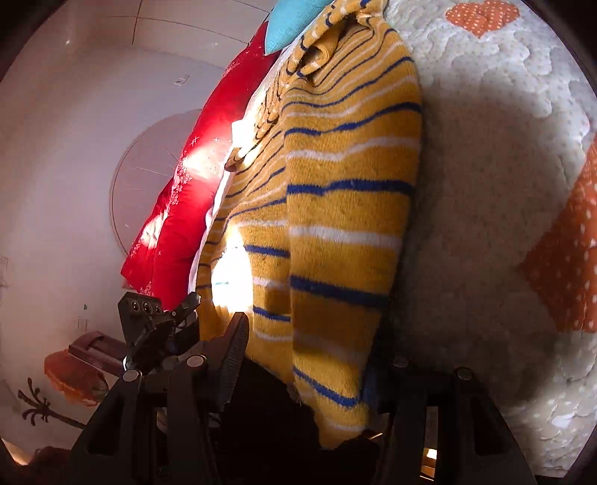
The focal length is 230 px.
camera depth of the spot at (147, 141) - 129.1 centimetres
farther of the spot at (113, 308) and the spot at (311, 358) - the spot at (113, 308)
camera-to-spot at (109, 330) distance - 102.3 centimetres
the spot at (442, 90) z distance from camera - 7.1 centimetres
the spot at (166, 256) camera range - 62.6 centimetres
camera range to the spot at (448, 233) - 6.8 centimetres
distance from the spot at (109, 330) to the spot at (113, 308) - 14.4 centimetres
